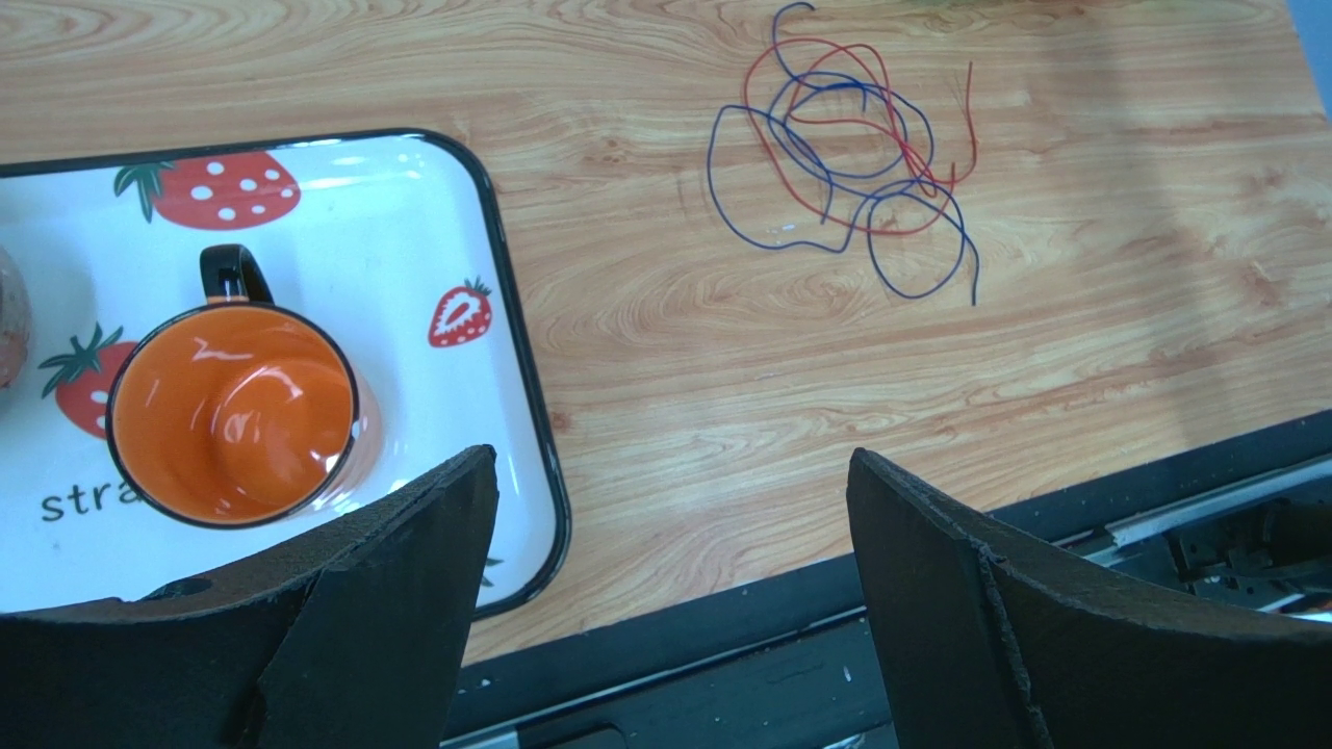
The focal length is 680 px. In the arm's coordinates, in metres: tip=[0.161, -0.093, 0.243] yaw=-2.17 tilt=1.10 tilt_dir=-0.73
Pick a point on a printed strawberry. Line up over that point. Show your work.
Printed strawberry: pixel (233, 190)
Spot straight below the gripper: (564, 499)
Offset right in the image ~ -0.180 m
Offset up in the image ~ 0.156 m
Image right, in the arm's axes = (cos(yaw), sin(yaw)) = (cos(-2.17), sin(-2.17)) = (-0.564, -0.826)
Image up, in the arm's axes = (-sin(yaw), cos(yaw)) = (0.826, -0.564)
Move = offset right * image right + offset up * image up = -0.180 * (-0.564, -0.826) + 0.156 * (0.826, -0.564) = (0.230, 0.061) m
New position = tip + move = (0.161, -0.093) + (0.230, 0.061) = (0.391, -0.032) m
Distance to move = sqrt(0.230**2 + 0.061**2) = 0.238 m
Lined up before moving (within 0.02 m)? 0.238 >= 0.02, so no
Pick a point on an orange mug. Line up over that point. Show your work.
Orange mug: pixel (242, 414)
Spot straight below the gripper: (564, 499)
Offset right in the image ~ -0.159 m
Offset up in the image ~ 0.037 m
Image right, in the arm's axes = (cos(yaw), sin(yaw)) = (cos(-2.17), sin(-2.17)) = (-0.564, -0.826)
Image up, in the arm's axes = (-sin(yaw), cos(yaw)) = (0.826, -0.564)
Move = offset right * image right + offset up * image up = -0.159 * (-0.564, -0.826) + 0.037 * (0.826, -0.564) = (0.120, 0.110) m
New position = tip + move = (0.161, -0.093) + (0.120, 0.110) = (0.281, 0.017) m
Distance to move = sqrt(0.120**2 + 0.110**2) = 0.163 m
Lined up before moving (within 0.02 m)? 0.163 >= 0.02, so no
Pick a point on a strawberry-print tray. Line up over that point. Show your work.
Strawberry-print tray: pixel (362, 214)
Spot straight below the gripper: (564, 499)
Offset right in the image ~ -0.117 m
Offset up in the image ~ 0.152 m
Image right, in the arm's axes = (cos(yaw), sin(yaw)) = (cos(-2.17), sin(-2.17)) = (-0.564, -0.826)
Image up, in the arm's axes = (-sin(yaw), cos(yaw)) = (0.826, -0.564)
Move = offset right * image right + offset up * image up = -0.117 * (-0.564, -0.826) + 0.152 * (0.826, -0.564) = (0.192, 0.011) m
New position = tip + move = (0.161, -0.093) + (0.192, 0.011) = (0.353, -0.082) m
Distance to move = sqrt(0.192**2 + 0.011**2) = 0.192 m
Lined up before moving (within 0.02 m)? 0.192 >= 0.02, so no
